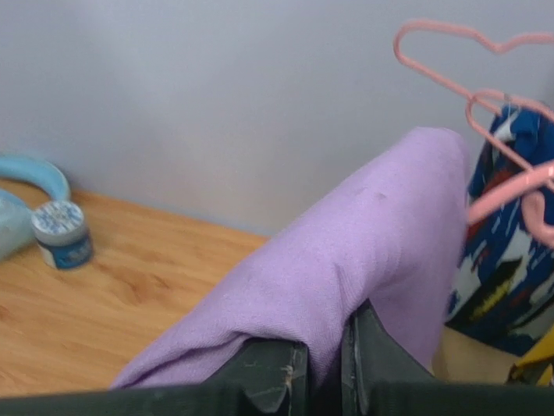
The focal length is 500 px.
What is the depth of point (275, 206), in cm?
75.0
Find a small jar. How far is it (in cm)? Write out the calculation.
Position in the image: (58, 216)
Edge pixels: (51, 202), (72, 268)
Apparent size = sqrt((72 - 51)**2 + (268 - 202)**2) = 69 px
Real size ~ 9.2 cm
Depth = focal length * real size / apparent size = 500 * 9.2 / 69 = 66.7 cm
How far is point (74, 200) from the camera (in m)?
0.777
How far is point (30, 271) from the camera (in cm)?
67.4
